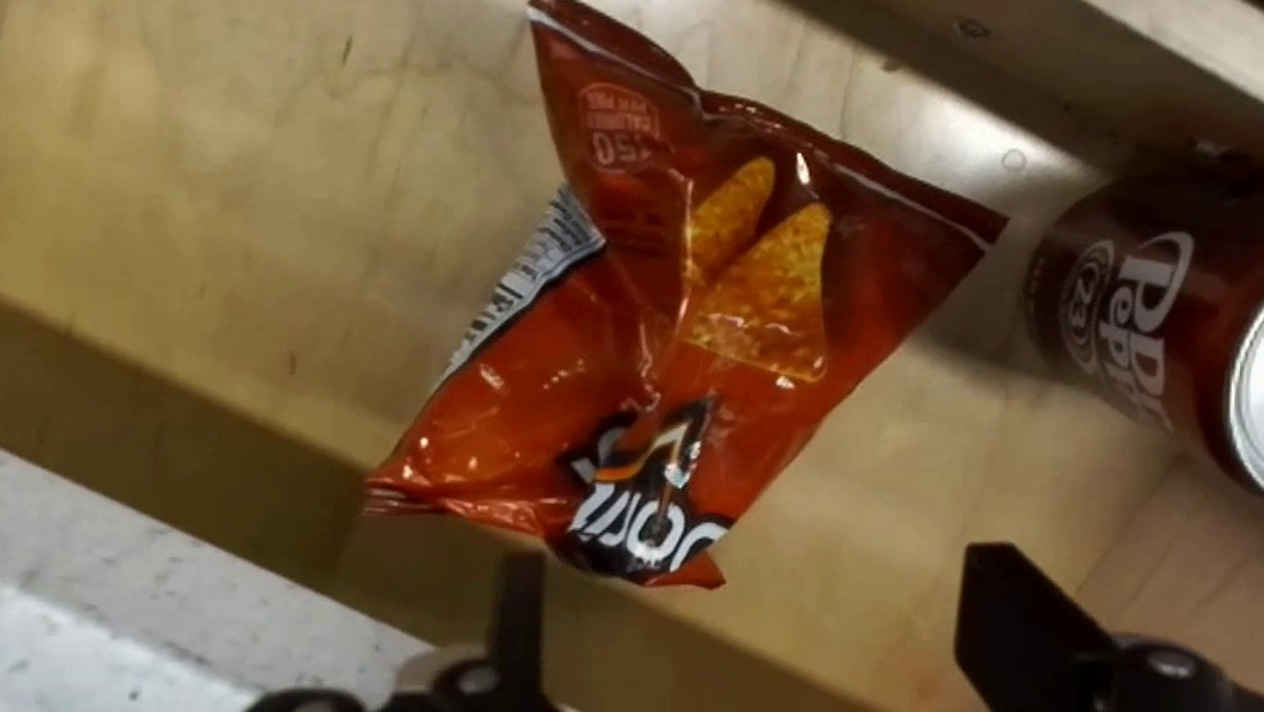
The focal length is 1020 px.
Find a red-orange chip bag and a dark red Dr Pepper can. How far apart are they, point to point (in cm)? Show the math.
Red-orange chip bag: at (671, 333), depth ≈ 22.5 cm
Dark red Dr Pepper can: at (1148, 305), depth ≈ 20.8 cm
Offset in the image plane ≈ 9.5 cm
Depth offset = 22.5 - 20.8 = 1.7 cm
Total distance = √(offset in the image plane² + depth offset²) = √(9.5² + 1.7²) = 9.7 cm
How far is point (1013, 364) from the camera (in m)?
0.28
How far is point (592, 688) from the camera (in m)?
0.33
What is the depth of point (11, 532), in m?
0.17
